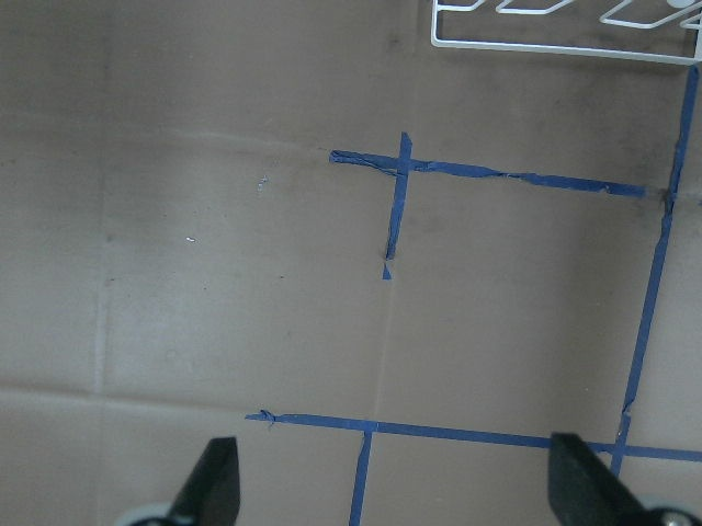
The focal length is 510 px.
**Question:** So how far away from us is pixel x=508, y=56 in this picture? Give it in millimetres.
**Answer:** Around 428mm.

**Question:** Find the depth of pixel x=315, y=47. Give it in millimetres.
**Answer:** Around 423mm.

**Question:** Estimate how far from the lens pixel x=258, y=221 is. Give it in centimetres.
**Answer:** Around 44.3cm.

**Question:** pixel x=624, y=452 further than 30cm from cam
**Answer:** Yep.

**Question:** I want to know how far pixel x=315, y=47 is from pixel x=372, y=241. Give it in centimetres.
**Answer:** Around 16.9cm.

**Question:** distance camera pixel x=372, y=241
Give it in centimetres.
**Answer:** Around 44.9cm.

